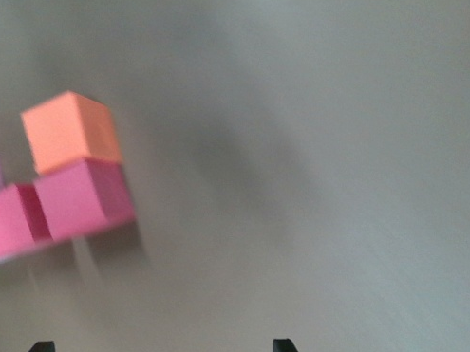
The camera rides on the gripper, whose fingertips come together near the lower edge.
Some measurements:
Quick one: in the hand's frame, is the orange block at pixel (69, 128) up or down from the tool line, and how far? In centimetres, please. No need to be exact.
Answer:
11 centimetres up
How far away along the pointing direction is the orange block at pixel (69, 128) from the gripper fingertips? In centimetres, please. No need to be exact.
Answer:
~17 centimetres
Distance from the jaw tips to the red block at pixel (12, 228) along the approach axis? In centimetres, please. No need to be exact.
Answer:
~19 centimetres
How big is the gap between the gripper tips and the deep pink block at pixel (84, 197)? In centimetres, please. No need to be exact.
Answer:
~19 centimetres
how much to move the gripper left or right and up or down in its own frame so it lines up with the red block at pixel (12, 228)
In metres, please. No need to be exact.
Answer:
0.16 metres left, 0.02 metres up
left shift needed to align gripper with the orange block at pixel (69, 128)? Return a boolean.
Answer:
true
